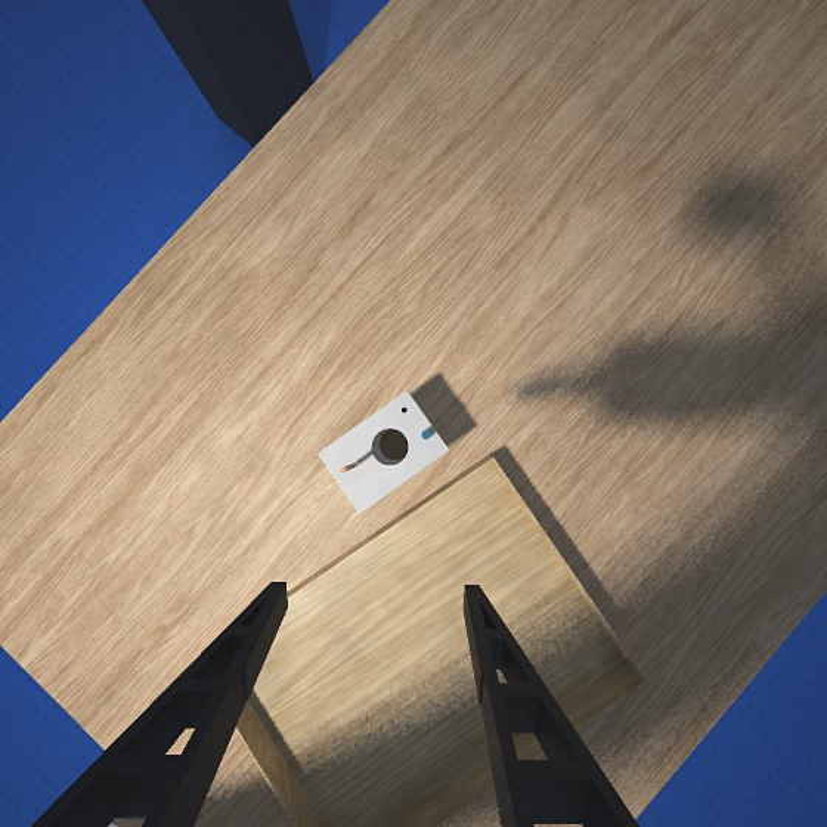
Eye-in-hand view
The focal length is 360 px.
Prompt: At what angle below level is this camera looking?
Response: 87 deg

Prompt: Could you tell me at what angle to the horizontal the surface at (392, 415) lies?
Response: 0 deg

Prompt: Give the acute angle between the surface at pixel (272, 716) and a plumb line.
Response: 90 deg

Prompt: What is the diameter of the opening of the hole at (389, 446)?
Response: 32 mm

